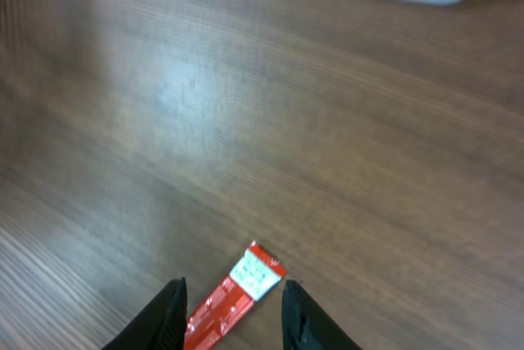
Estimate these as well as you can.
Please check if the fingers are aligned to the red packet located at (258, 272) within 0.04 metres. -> No.
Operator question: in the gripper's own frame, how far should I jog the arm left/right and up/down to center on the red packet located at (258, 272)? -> 1.8 centimetres to the right / 9.6 centimetres down.
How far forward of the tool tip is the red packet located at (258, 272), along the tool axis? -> 12.1 centimetres.
